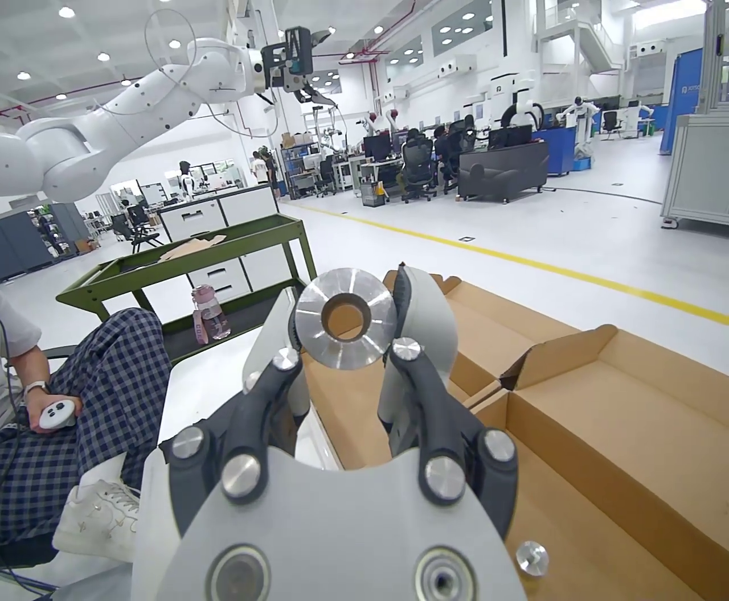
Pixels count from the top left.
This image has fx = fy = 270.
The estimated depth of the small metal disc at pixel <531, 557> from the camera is 20 cm.
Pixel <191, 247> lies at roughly 92 cm from the camera.
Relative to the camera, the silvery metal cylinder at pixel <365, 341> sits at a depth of 11 cm.
